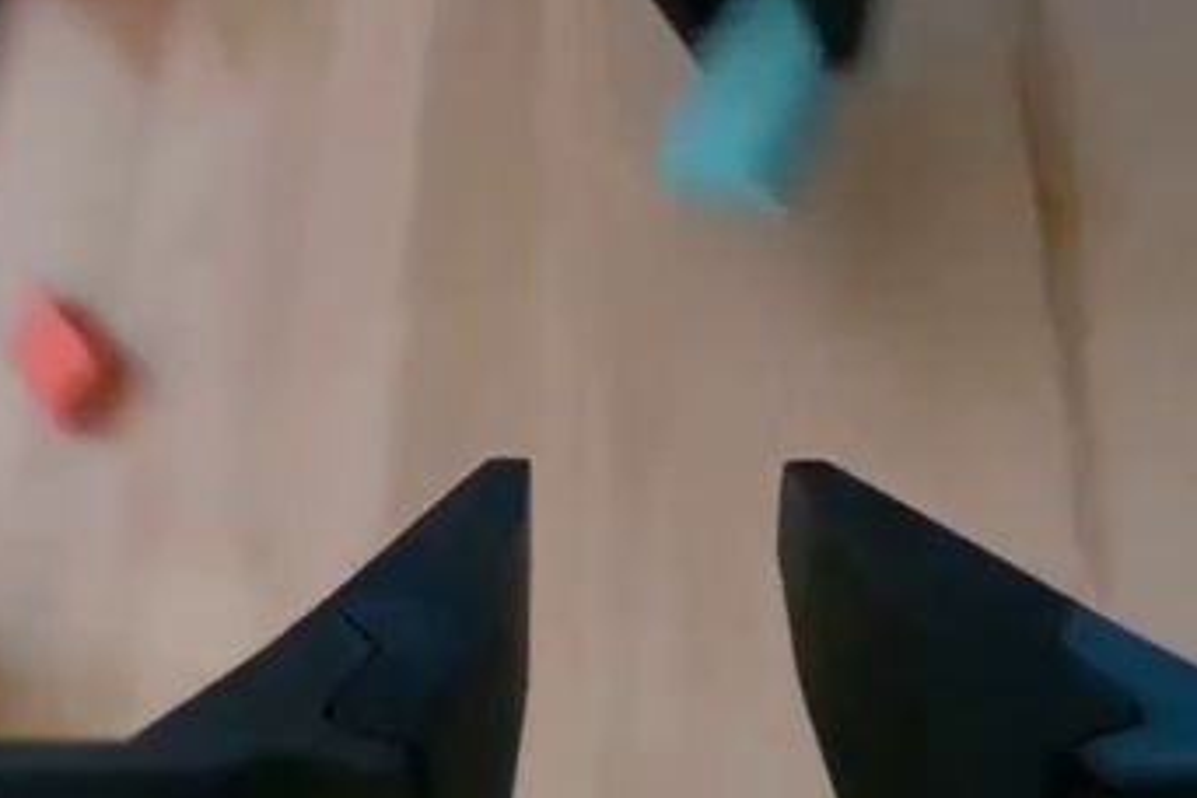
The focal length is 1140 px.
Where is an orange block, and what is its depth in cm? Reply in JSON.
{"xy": [64, 351], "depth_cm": 41.9}
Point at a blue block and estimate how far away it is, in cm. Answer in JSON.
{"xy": [750, 113], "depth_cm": 25.1}
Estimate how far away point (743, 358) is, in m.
0.291
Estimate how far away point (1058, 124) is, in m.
0.270
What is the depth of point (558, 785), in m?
0.275
